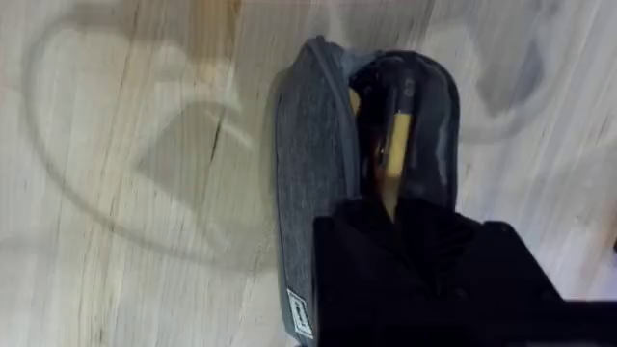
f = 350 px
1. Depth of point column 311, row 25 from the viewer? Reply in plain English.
Along the camera's viewing axis, point column 311, row 25 is 24.8 centimeters out.
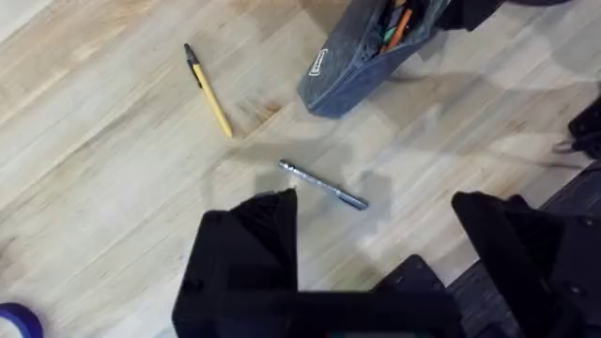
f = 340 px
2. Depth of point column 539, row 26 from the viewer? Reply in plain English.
Along the camera's viewing axis, point column 539, row 26 is 51.4 centimeters out.
